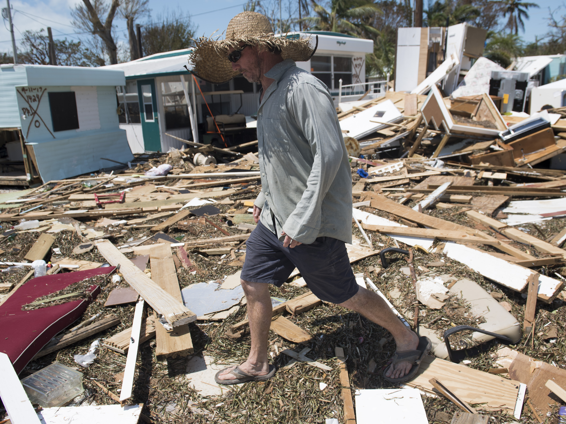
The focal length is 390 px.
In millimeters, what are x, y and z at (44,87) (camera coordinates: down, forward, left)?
(-3190, 10345, 6109)

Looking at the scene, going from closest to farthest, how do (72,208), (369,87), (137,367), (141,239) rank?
(137,367) → (141,239) → (72,208) → (369,87)

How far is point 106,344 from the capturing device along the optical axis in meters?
2.98

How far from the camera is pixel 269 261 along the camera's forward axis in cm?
239

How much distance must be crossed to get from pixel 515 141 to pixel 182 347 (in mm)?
8427

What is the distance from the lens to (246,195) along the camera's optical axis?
7318mm

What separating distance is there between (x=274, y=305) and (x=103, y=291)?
163 cm

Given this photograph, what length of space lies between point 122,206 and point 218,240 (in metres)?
2.97

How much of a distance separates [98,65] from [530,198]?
3495cm

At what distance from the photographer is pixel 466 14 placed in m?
33.8

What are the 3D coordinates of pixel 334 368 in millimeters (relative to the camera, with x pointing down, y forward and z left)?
(1052, 2643, -349)

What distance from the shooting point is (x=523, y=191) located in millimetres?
6336

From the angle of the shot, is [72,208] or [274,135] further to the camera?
[72,208]

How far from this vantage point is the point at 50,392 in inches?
98.8

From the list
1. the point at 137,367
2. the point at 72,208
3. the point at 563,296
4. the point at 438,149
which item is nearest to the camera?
the point at 137,367

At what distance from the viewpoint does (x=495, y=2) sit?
4450cm

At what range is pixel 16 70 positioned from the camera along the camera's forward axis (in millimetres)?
9569

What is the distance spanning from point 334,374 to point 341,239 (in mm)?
996

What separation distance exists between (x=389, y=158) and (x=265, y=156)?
917cm

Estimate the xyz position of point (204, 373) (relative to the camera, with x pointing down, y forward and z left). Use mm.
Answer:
(1095, 2690, 530)

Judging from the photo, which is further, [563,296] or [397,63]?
[397,63]

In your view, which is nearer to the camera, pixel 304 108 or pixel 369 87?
pixel 304 108

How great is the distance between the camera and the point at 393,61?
2724 centimetres
